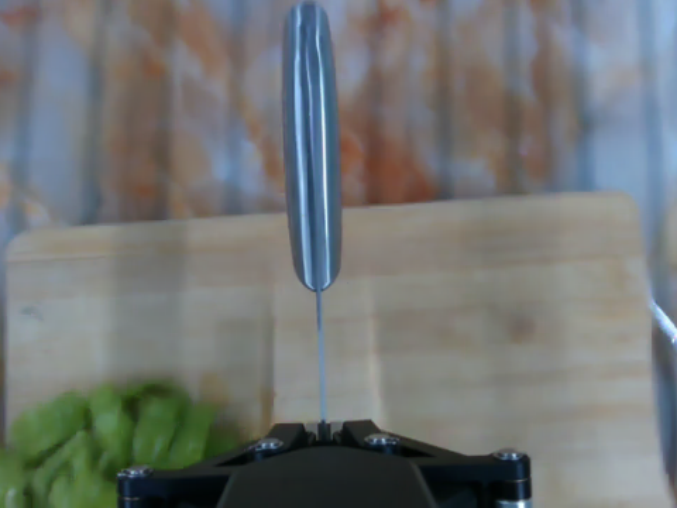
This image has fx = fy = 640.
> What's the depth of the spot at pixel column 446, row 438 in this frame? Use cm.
About 32.8 cm from the camera.
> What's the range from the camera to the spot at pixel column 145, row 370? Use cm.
Roughly 32.8 cm.
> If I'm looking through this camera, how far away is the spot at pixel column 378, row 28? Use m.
0.377 m or so.
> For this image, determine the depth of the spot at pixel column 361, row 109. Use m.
The camera is 0.370 m from the spot at pixel column 361, row 109.
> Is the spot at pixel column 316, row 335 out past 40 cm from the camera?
no
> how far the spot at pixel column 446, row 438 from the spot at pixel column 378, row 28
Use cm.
It comes to 23.4 cm.
